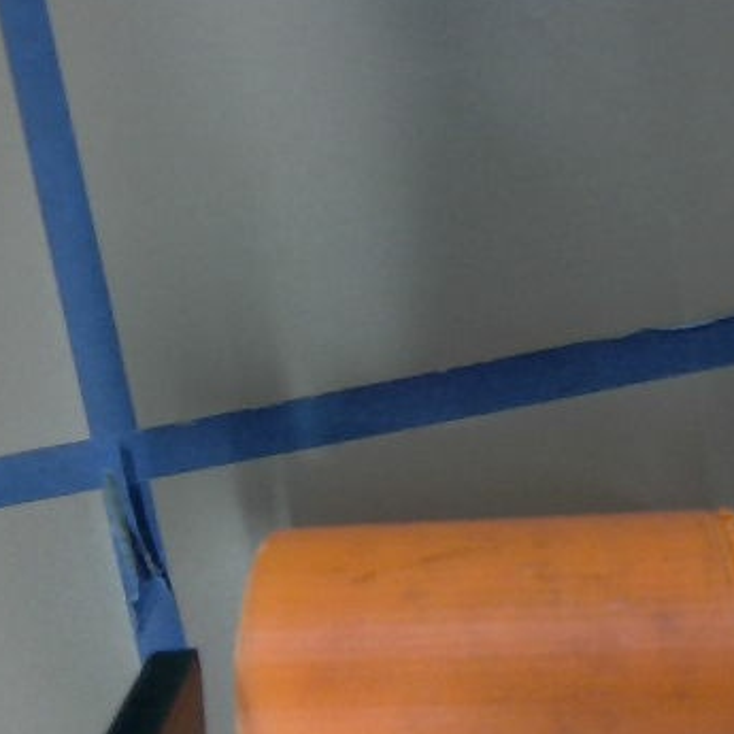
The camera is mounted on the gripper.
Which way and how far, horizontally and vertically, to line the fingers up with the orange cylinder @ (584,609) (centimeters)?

right by 1.3, up by 1.4

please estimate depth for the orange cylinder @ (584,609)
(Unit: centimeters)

14.9

